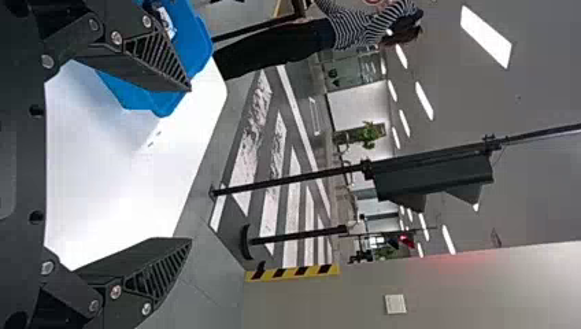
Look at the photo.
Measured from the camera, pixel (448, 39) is 4.02m away.
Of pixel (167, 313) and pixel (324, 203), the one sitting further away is pixel (324, 203).
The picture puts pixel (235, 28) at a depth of 3.42m.
